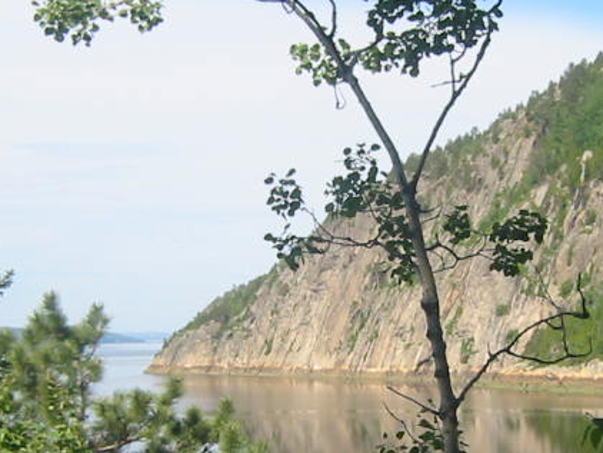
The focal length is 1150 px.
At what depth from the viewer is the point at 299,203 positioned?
6.37 metres

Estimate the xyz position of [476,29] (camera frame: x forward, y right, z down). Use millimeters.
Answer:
(6078, 912, -1016)

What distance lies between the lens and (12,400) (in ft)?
38.9

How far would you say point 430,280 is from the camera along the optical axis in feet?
19.1

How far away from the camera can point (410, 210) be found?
5.86 m

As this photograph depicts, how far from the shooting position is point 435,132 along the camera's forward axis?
6.26 m

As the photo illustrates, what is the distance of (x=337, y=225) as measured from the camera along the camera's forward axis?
7.40 meters

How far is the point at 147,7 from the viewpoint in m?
6.31

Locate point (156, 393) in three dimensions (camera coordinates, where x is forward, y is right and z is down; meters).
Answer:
(14.38, -1.81, 2.09)

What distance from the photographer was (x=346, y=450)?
59.1m

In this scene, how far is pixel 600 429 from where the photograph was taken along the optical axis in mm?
3137
